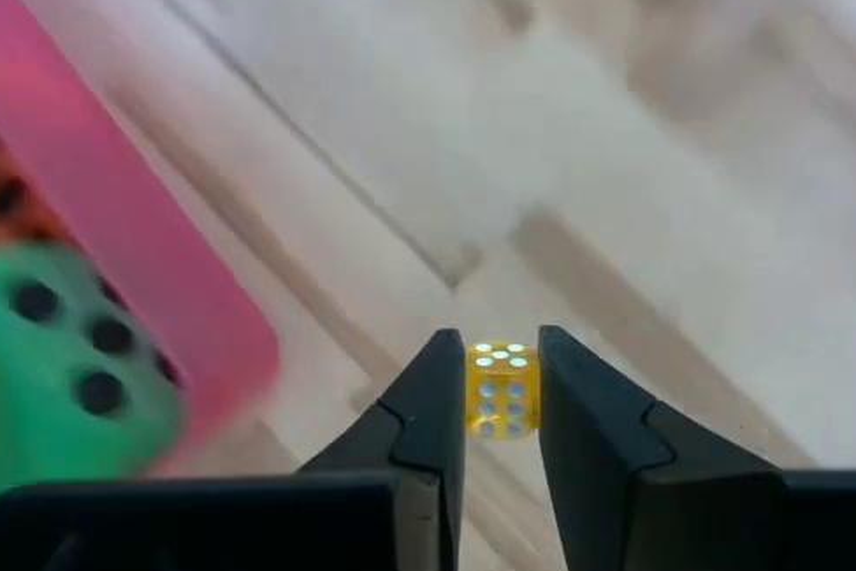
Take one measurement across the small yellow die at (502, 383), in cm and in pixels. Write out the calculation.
Physical size ≈ 1.7 cm
Edges: (502, 341), (502, 440)
Size in pixels = 440 − 341 = 99 px
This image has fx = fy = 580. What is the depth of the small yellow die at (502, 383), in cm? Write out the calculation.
Distance from the camera = focal length × physical size ÷ size in pixels = 580 × 1.7 ÷ 99 = 10.0 cm
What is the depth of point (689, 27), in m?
0.18
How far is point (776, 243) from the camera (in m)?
0.18
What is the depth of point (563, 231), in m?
0.19
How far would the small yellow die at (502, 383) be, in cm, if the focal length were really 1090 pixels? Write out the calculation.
Distance from the camera = focal length × physical size ÷ size in pixels = 1090 × 1.7 ÷ 99 = 18.7 cm
